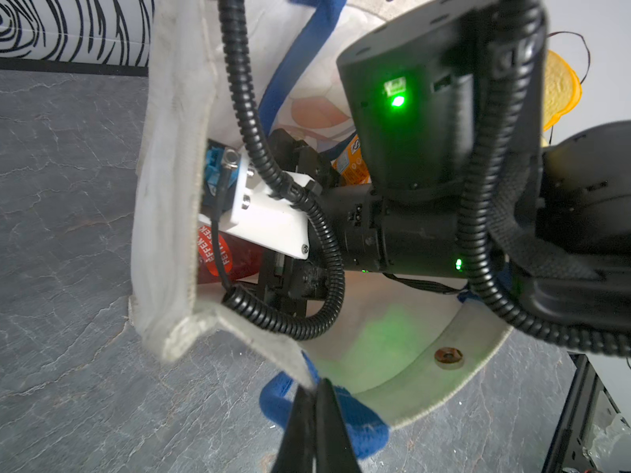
In camera coordinates, the spot at (382, 59) has a depth of 0.091m.
Looking through the camera, the spot at (142, 39) is about 0.341m away.
Comparing the spot at (3, 270) with the spot at (57, 79), the nearer to the camera is the spot at (3, 270).
Weighing the spot at (487, 207) against the spot at (46, 353) for camera distance, the nearer is the spot at (487, 207).
